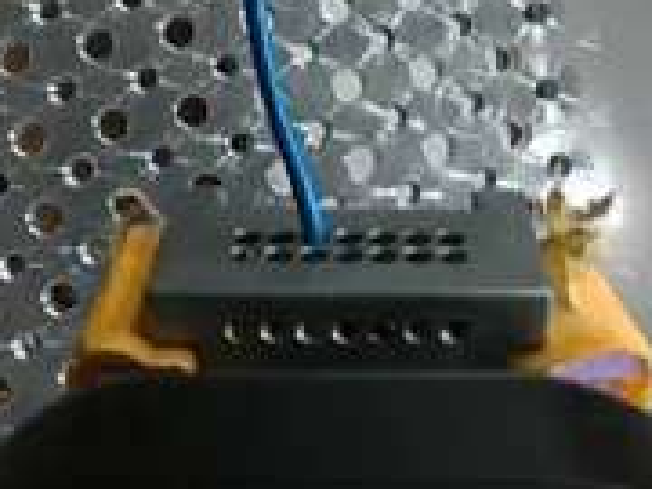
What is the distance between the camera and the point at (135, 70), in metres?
0.269 metres
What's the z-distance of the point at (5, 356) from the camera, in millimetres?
273 millimetres
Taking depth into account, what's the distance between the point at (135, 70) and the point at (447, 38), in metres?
0.079 metres
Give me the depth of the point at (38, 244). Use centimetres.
27.1 centimetres
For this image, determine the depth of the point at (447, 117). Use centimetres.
27.8 centimetres
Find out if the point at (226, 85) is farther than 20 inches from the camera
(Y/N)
N
